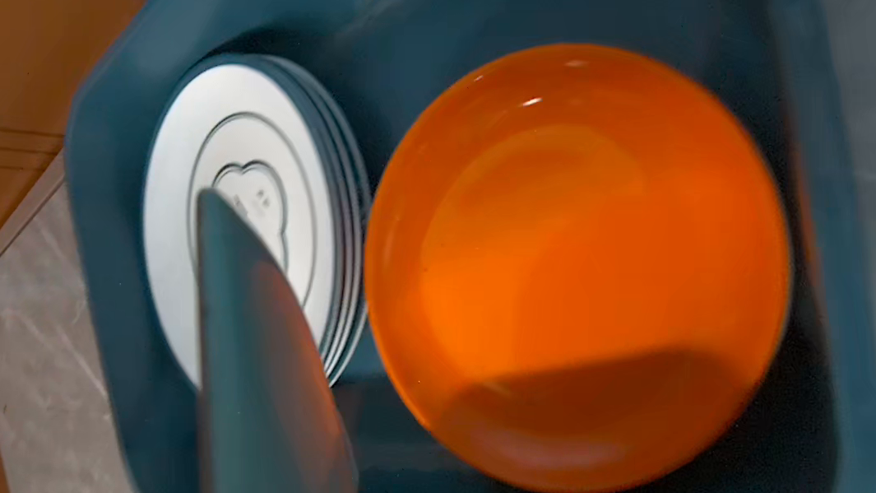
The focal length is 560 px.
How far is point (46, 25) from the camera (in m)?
0.391
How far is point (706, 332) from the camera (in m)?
0.178
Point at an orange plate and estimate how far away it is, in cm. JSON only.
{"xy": [578, 237], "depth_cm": 20.3}
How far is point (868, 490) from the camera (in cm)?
11.6
